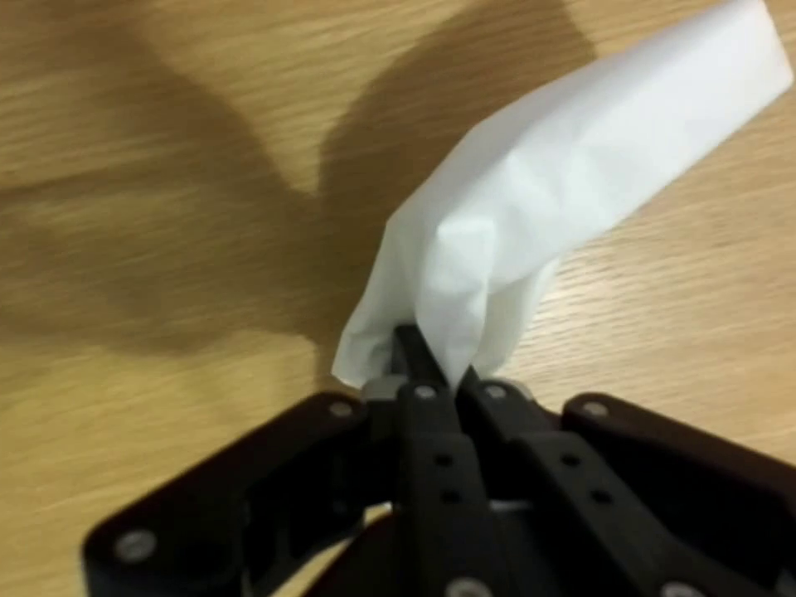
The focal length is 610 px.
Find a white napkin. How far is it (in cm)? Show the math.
Location: (551, 171)
Edges: (483, 121), (595, 236)
Apparent span = √((595 − 483)² + (236 − 121)²) = 161 px
Real span ≈ 3.6 cm
Depth = focal length × real span ÷ apparent span = 610 × 3.6 ÷ 161 = 13.6 cm
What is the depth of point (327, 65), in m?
0.168
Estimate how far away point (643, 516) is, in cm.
8.4
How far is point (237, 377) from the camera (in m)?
0.195
